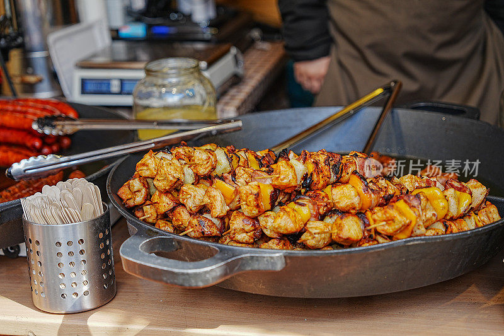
Q: Would a ruler show the perforated metal cup as wider than 0.86 feet?
A: Nope.
Q: Would a ruler show the glass jar as wider than 0.3 feet?
A: Yep.
Q: Sanity check: how long is the metal tongs @ (111,152) really? Use feet. Write numbers in words.
A: One foot.
Q: How far off is the digital kitchen scale from whoever took this picture? Use feet. Write numbers in words.
A: Six feet.
